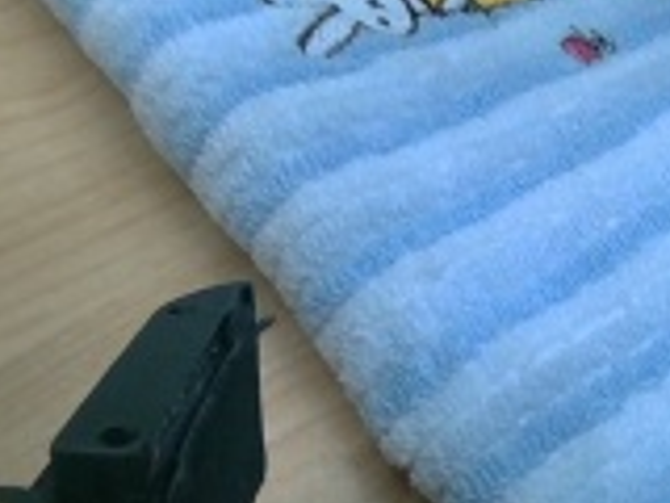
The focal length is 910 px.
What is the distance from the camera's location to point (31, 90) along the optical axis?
179 mm

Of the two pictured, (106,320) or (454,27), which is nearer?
(106,320)

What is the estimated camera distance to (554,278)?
0.142 metres

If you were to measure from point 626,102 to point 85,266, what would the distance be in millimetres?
101

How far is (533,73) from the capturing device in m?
0.169

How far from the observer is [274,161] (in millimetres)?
146

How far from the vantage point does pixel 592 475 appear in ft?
0.411

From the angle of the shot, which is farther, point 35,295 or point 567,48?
point 567,48

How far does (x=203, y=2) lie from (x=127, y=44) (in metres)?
0.015

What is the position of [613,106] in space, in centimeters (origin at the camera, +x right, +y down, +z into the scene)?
(5.2, -2.7, 16.6)

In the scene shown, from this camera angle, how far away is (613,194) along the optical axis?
15.3 cm

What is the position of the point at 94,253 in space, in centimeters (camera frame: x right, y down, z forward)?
(-4.1, 0.1, 15.9)

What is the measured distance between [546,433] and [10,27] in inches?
5.20

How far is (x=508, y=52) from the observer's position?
171mm

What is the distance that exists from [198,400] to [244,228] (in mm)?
69

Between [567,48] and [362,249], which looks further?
[567,48]

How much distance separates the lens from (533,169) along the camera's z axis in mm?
154

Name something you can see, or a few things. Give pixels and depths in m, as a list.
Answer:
- towel (609, 215): 0.150 m
